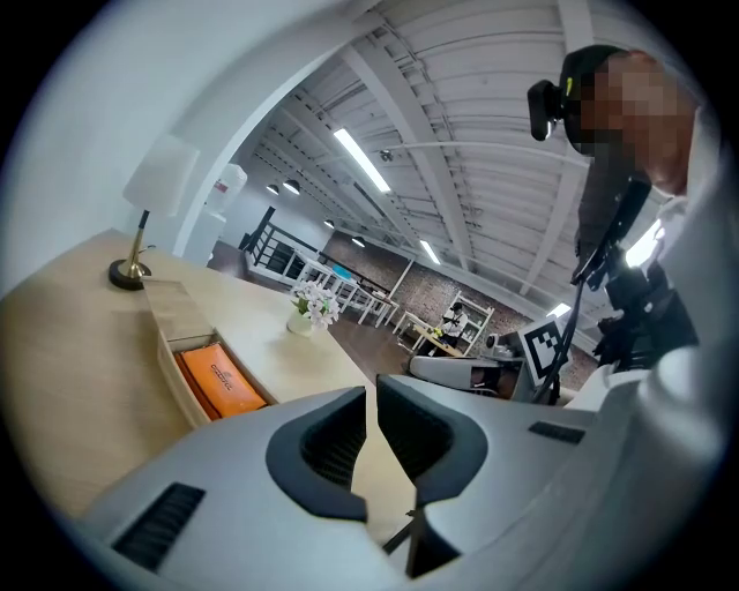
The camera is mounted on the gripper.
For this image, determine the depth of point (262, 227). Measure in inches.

roughly 136.1 in

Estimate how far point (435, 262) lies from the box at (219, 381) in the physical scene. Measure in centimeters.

roughly 535.8 cm

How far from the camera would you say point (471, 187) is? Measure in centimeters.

roughly 220.8 cm

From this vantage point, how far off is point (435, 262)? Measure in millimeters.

roughly 4985 mm

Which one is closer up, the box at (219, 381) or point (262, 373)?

the box at (219, 381)

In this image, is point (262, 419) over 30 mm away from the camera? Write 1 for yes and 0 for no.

1

